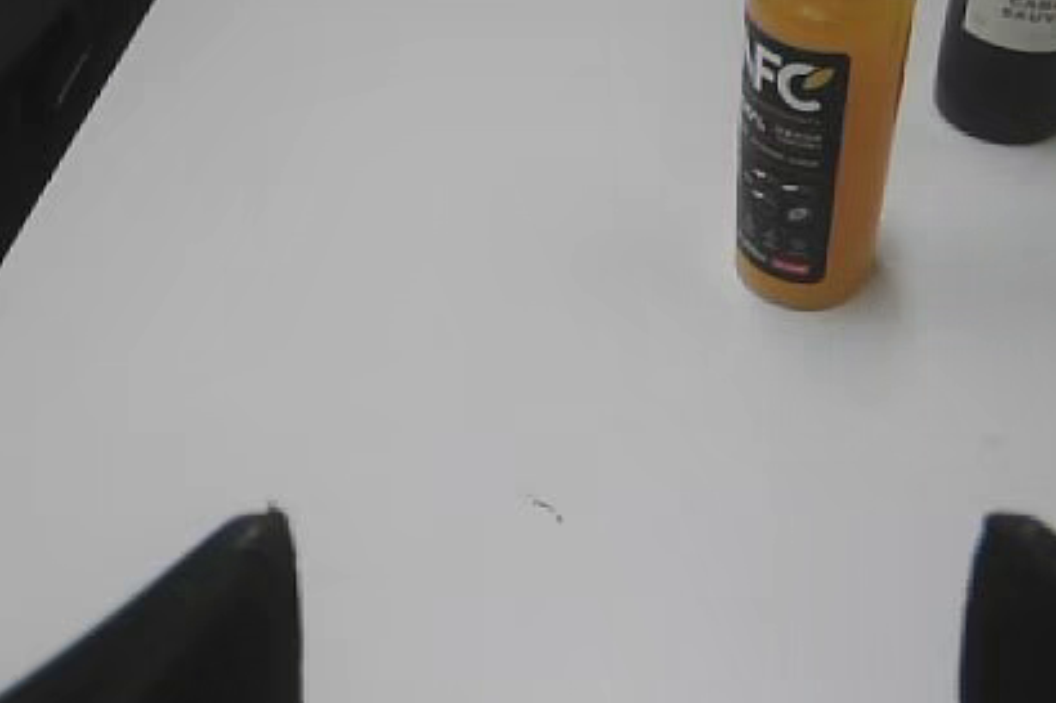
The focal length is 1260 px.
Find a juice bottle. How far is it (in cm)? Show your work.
Position in the image: (825, 52)
Edges: (745, 38), (907, 48)
Span in the image = sqrt((907 - 745)**2 + (48 - 38)**2) = 162 px
True span ~ 5.0 cm
Depth = focal length * true span / span in the image = 1260 * 5.0 / 162 = 38.9 cm
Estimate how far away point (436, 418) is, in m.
0.44
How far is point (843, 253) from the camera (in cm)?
45.0
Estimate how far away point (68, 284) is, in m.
0.48
